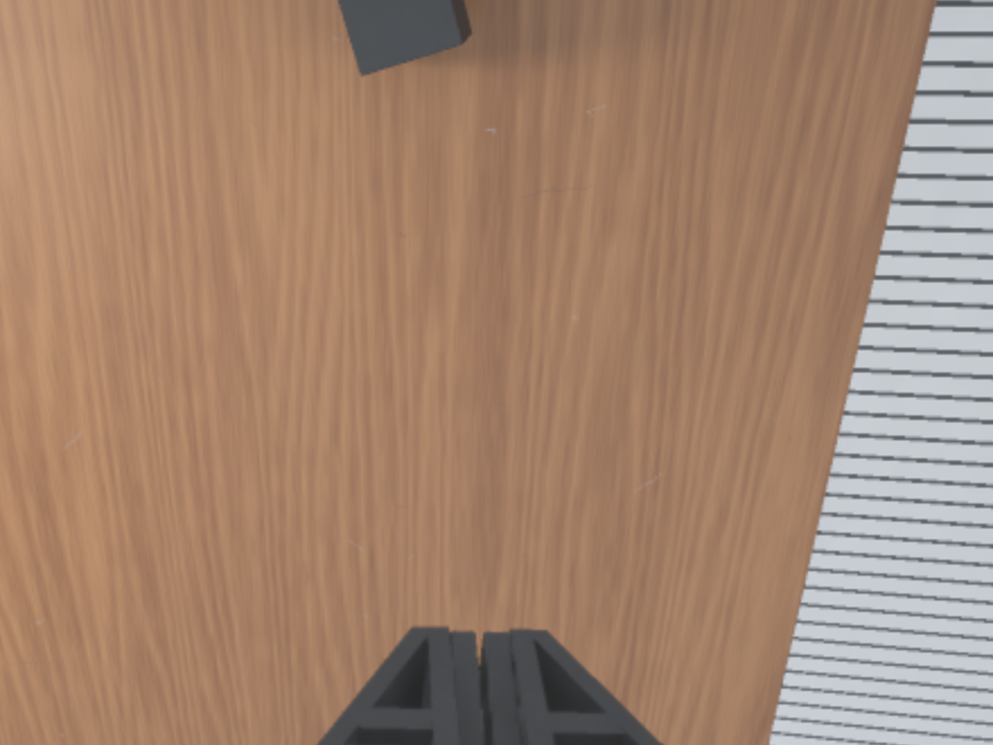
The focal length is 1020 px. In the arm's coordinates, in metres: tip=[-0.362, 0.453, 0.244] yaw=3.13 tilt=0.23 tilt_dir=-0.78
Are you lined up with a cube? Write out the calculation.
Cube: pixel (400, 1)
Spot straight below the gripper: (550, 104)
Offset right in the image ≈ -0.048 m
Offset up in the image ≈ 0.033 m
Image right, in the arm's axes = (cos(yaw), sin(yaw)) = (cos(3.13), sin(3.13)) = (-1.000, 0.012)
Image up, in the arm's axes = (-sin(yaw), cos(yaw)) = (-0.012, -1.000)
Move = offset right × image right + offset up × image up = -0.048 × (-1.000, 0.012) + 0.033 × (-0.012, -1.000) = (0.048, -0.034) m
Goal = tip + move = (-0.362, 0.453) + (0.048, -0.034) = (-0.314, 0.419) m
Length of the move = √(0.048² + (-0.034)²) = 0.059 m
Lined up (within 0.02 m)? 0.059 ≥ 0.02, so no
